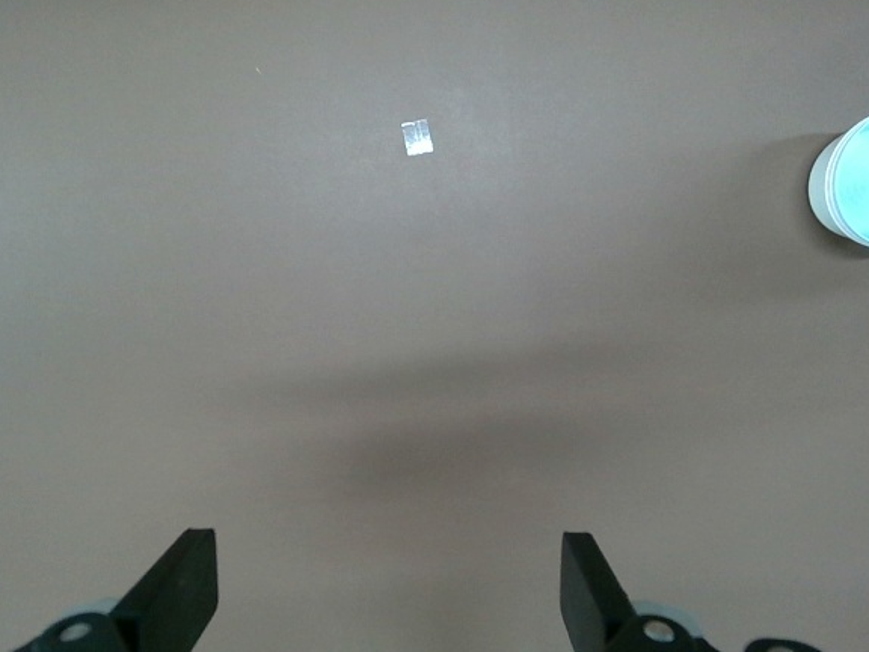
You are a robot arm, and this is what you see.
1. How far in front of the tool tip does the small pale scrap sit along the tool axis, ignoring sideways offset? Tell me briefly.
15.9 inches or so.
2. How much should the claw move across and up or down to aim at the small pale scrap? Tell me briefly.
0.0 inches right and 7.7 inches up should do it.
